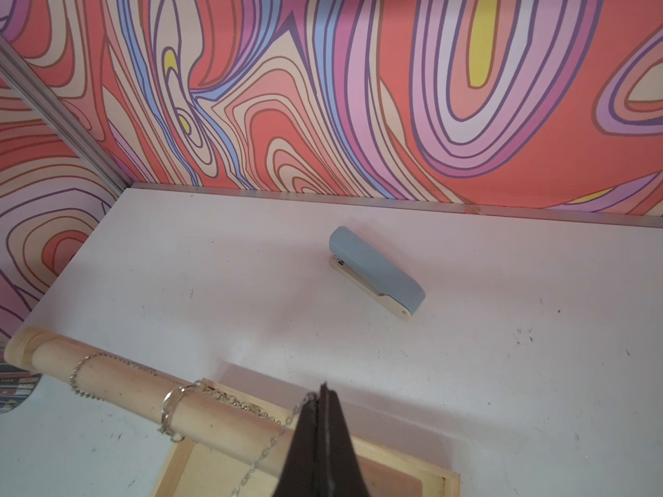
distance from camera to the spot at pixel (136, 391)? Roughly 14.6 cm
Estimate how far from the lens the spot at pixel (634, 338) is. Roughly 34.8 cm
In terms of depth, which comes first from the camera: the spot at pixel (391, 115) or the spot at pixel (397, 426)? The spot at pixel (397, 426)
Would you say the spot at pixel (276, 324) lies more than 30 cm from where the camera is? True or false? True
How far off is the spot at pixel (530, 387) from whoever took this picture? Roughly 33.6 cm
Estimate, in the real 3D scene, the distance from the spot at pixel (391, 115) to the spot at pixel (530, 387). Roughly 37.7 cm
